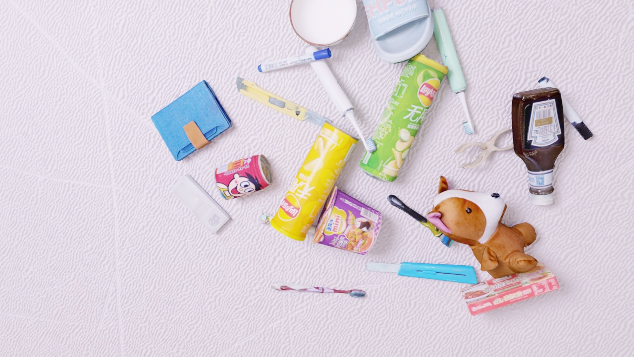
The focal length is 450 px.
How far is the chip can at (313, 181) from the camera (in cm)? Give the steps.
Opposite edges: (342, 130), (285, 235)
Physical size parallel to the image plane: about 21.5 cm
Size in the image = sqrt((342 - 285)^2 + (235 - 130)^2) = 119 px
Distance from the camera = focal length * physical size / size in the image = 450 * 21.5 / 119 = 81.3 cm
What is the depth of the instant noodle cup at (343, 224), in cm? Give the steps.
Opposite edges: (338, 189), (314, 243)
Physical size parallel to the image plane: about 10.6 cm
Size in the image = sqrt((338 - 314)^2 + (243 - 189)^2) = 59 px
Distance from the camera = focal length * physical size / size in the image = 450 * 10.6 / 59 = 80.8 cm
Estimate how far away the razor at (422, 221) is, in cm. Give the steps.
Opposite edges: (388, 196), (452, 244)
Physical size parallel to the image plane: about 14.7 cm
Size in the image = sqrt((452 - 388)^2 + (244 - 196)^2) = 80 px
Distance from the camera = focal length * physical size / size in the image = 450 * 14.7 / 80 = 82.7 cm
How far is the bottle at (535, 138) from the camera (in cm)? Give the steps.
Opposite edges: (536, 88), (540, 205)
Physical size parallel to the image plane: about 19.6 cm
Size in the image = sqrt((540 - 536)^2 + (205 - 88)^2) = 117 px
Distance from the camera = focal length * physical size / size in the image = 450 * 19.6 / 117 = 75.4 cm
